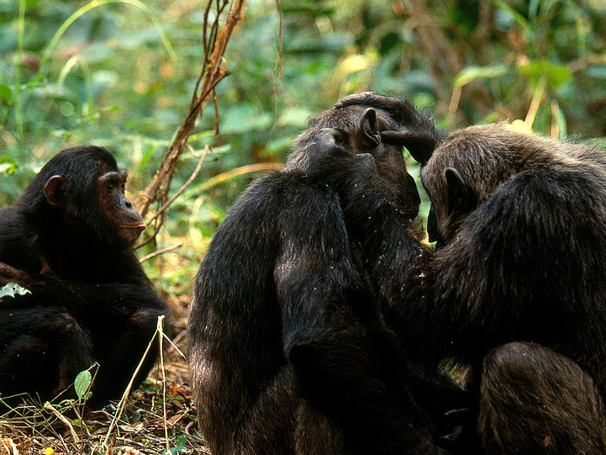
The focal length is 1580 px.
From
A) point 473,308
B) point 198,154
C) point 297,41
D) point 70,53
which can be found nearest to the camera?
point 473,308

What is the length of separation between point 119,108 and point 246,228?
402 centimetres

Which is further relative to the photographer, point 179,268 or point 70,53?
point 70,53

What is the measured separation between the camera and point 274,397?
288 inches

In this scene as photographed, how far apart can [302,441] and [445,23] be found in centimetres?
1393

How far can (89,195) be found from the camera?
373 inches

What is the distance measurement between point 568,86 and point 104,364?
10331 millimetres

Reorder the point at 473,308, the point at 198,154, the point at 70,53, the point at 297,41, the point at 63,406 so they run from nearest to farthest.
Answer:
the point at 473,308 < the point at 63,406 < the point at 198,154 < the point at 70,53 < the point at 297,41

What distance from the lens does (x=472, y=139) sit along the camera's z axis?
7867 millimetres

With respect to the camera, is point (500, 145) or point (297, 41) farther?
point (297, 41)

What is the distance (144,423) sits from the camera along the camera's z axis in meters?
9.16

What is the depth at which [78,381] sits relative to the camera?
7.93 meters

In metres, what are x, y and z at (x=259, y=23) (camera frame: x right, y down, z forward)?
(-0.59, -2.78, 21.47)

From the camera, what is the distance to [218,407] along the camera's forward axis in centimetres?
767

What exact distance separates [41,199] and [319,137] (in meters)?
2.21

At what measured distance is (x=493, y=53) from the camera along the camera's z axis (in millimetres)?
23320

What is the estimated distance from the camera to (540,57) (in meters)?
17.4

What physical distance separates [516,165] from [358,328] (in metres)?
1.28

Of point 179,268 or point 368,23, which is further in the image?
point 368,23

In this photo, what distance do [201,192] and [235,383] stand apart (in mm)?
8531

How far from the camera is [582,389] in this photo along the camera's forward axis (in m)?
6.78

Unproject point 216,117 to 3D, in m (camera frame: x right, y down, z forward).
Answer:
(-0.58, -0.74, 10.65)

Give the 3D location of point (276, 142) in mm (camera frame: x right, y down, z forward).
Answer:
(-287, -907, 16844)
